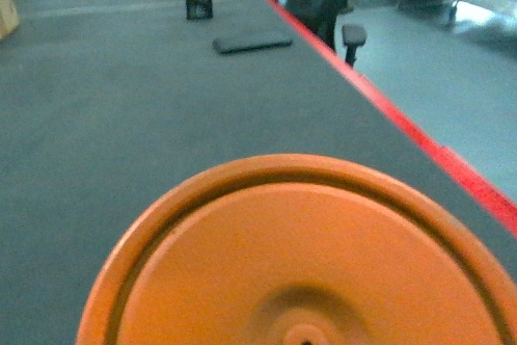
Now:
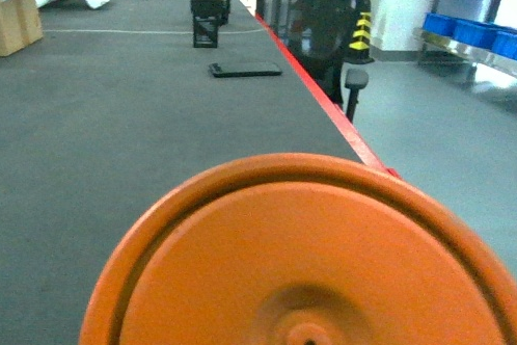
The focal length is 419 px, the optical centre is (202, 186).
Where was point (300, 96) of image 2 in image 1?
[320, 68]
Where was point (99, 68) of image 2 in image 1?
[92, 56]
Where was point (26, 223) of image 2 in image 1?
[70, 264]
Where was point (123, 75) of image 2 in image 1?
[121, 62]
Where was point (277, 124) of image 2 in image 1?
[307, 104]
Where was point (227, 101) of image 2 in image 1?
[244, 82]
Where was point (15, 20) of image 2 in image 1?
out of view
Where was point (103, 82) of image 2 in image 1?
[102, 73]
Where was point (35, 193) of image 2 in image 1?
[69, 223]
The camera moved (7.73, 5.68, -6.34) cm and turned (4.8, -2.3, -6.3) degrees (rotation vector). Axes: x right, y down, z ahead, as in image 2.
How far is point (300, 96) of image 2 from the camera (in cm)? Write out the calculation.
In image 1: (320, 68)
Lens distortion: small
With the camera's turn undone = (320, 68) rotated by (-4.8, 2.3, 6.3) degrees = (346, 118)
Parallax in x = 346 - 300 = 46 px
Pixels from centre = 346 - 202 = 144 px
Depth = (focal length × move right - pixels from centre × move ahead) / parallax = (419 × 7.73 - 144 × (-6.34)) / 46 = (3238.87 - (-912.96)) / 46 = 4151.83 / 46 = 90.3 cm
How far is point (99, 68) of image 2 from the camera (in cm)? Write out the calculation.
In image 1: (92, 56)
Lens distortion: small
With the camera's turn undone = (92, 56) rotated by (-4.8, 2.3, 6.3) degrees = (125, 85)
Parallax in x = 125 - 99 = 26 px
Pixels from centre = 125 - 202 = -77 px
Depth = (focal length × move right - pixels from centre × move ahead) / parallax = (419 × 7.73 - (-77) × (-6.34)) / 26 = (3238.87 - 488.18) / 26 = 2750.69 / 26 = 105.8 cm
